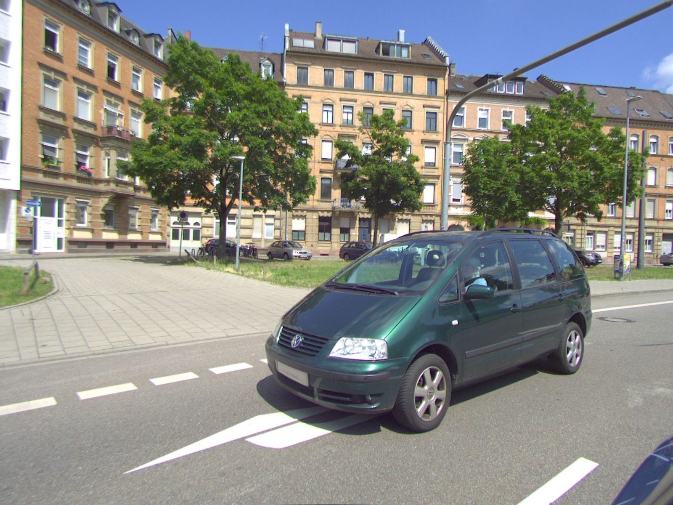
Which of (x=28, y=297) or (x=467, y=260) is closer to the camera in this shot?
(x=467, y=260)

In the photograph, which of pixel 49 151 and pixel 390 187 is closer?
pixel 390 187

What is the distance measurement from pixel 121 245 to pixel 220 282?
76.7 feet

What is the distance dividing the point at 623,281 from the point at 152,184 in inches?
963

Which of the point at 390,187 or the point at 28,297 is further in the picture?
the point at 390,187

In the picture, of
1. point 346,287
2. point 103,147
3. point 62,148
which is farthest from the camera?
point 103,147

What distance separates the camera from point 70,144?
93.1 ft

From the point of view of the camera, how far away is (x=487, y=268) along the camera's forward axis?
16.6 ft

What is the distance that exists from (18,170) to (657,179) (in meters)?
57.5

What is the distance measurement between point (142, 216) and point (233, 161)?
1918 cm

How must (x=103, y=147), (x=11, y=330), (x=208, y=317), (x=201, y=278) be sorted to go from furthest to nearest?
1. (x=103, y=147)
2. (x=201, y=278)
3. (x=208, y=317)
4. (x=11, y=330)

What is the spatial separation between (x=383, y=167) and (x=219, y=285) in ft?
41.2

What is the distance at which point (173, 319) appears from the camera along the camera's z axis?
7843 millimetres

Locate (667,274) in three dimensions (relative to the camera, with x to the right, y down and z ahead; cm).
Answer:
(1932, 121, 2477)

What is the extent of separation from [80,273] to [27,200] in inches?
512

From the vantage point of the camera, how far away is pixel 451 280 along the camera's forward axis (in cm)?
384

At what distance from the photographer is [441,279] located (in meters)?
3.90

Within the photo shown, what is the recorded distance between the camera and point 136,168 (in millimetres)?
21630

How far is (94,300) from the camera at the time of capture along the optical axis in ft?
31.1

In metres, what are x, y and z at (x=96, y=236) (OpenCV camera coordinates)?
(-17.82, -1.17, 30.61)

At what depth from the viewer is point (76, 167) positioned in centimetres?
3036

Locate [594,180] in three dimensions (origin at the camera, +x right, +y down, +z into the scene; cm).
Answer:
(1436, -385, 2351)

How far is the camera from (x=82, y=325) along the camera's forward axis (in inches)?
279
